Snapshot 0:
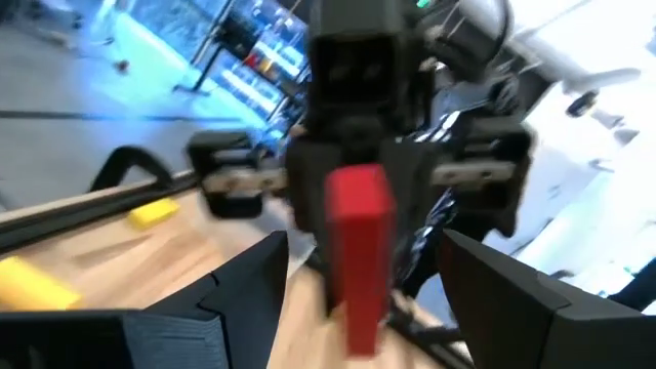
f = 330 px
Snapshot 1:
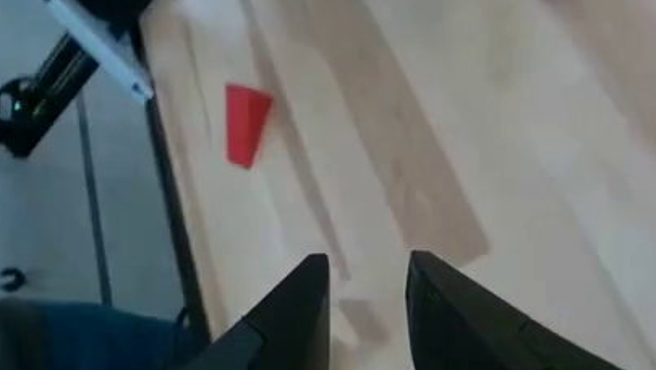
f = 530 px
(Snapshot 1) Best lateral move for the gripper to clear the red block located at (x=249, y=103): right.
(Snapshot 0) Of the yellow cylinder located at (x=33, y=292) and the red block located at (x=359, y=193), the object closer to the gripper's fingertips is the red block.
